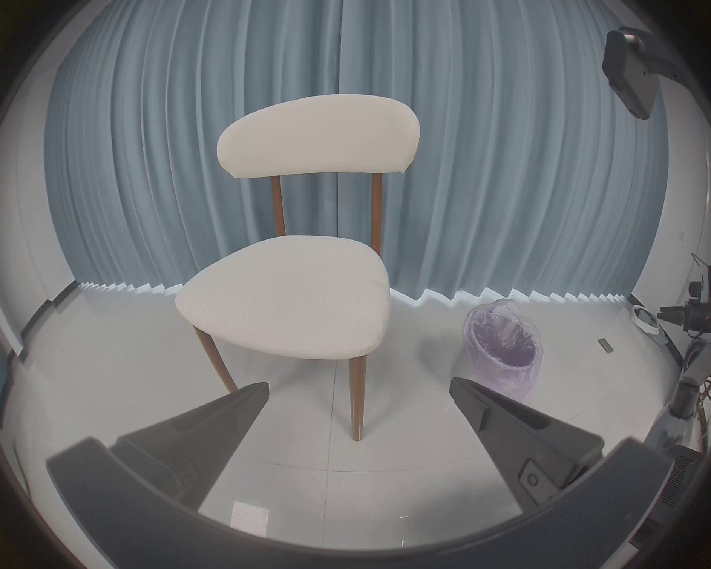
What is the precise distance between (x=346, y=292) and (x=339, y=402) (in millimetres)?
447

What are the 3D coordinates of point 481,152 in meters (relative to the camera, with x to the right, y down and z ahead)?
(0.495, -0.520, 0.597)

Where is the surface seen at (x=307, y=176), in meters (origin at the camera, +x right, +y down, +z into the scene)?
(-0.184, -0.417, 0.687)

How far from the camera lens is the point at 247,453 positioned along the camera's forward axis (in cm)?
39.6

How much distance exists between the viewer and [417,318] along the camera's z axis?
898 millimetres

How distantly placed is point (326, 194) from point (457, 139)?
60.0cm

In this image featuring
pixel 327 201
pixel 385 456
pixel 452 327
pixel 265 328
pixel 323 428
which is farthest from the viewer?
pixel 452 327

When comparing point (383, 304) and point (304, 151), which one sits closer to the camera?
point (383, 304)

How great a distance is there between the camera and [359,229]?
0.816 metres

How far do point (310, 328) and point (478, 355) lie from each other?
1.513ft

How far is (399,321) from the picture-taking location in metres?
0.886

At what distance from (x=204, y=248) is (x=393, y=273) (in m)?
1.014

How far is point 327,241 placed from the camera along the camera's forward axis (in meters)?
0.487

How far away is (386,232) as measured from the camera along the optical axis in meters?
0.782

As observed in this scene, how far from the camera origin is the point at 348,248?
0.451 metres

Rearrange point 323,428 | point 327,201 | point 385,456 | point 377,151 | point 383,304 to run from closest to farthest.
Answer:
point 383,304 < point 377,151 < point 385,456 < point 323,428 < point 327,201

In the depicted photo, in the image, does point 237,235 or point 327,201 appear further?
point 237,235

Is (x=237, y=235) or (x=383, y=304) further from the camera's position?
(x=237, y=235)

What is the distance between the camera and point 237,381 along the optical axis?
59.2cm

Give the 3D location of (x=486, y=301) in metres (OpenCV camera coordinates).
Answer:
(0.766, 0.095, 1.011)

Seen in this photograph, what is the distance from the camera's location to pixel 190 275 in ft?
3.120

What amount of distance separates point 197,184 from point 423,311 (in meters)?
1.257

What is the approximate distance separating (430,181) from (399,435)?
2.915ft
